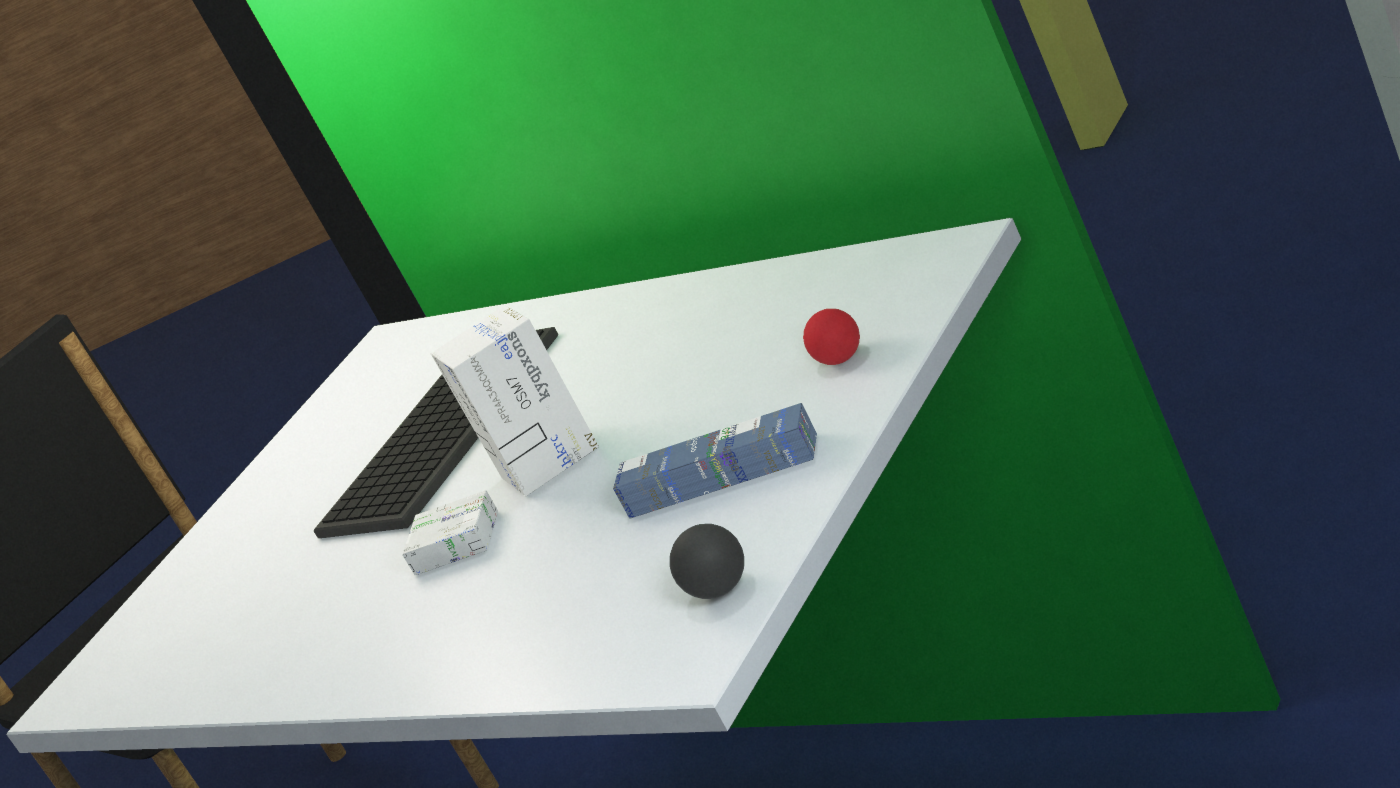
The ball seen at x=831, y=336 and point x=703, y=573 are 0.4 m apart.
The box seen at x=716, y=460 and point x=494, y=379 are 0.3 m apart.
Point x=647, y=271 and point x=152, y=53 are 3.1 m apart.
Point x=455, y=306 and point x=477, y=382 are 0.7 m apart.
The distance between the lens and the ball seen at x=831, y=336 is 2.3 m.
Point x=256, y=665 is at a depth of 2.4 m.
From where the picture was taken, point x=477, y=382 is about 2.4 m away.
